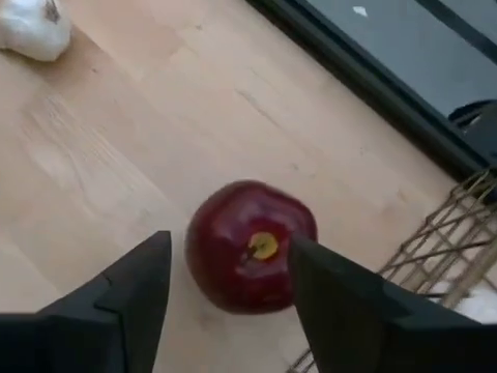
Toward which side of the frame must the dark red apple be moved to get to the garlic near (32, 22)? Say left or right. left
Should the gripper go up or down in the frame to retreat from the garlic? down
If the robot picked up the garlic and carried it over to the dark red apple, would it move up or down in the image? down
